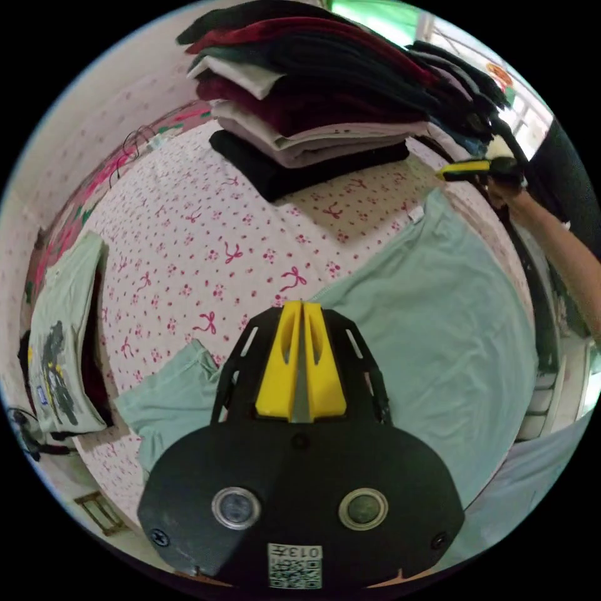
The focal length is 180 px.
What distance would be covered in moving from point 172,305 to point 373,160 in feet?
1.370

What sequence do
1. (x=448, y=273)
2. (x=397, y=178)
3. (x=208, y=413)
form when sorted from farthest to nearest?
(x=397, y=178)
(x=448, y=273)
(x=208, y=413)

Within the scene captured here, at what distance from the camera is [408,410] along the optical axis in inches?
6.31

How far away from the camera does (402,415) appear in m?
0.159

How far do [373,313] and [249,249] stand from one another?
0.171m

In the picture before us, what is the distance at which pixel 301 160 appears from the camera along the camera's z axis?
199 millimetres

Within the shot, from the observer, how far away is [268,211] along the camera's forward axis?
0.234 metres

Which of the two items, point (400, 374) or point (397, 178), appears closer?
point (400, 374)

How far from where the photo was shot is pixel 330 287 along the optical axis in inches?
7.96

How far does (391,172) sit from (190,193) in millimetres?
395

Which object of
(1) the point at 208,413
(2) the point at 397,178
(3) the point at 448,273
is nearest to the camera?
(1) the point at 208,413

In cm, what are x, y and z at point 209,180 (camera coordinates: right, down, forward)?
(-17.1, -22.6, 26.1)

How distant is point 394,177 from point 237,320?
38.4 centimetres

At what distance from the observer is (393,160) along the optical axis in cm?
28.5

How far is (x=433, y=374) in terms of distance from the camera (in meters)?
0.172

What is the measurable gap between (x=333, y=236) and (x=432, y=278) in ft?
0.508

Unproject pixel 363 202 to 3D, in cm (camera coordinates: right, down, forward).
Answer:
(10.0, -15.7, 24.6)

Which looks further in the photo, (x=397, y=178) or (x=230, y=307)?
(x=397, y=178)

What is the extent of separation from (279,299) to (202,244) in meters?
0.140

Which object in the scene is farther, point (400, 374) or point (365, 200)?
point (365, 200)

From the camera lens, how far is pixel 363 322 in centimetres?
19.1

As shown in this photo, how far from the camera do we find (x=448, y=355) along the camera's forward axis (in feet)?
0.586

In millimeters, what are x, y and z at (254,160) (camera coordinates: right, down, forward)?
(-73, -219, 220)
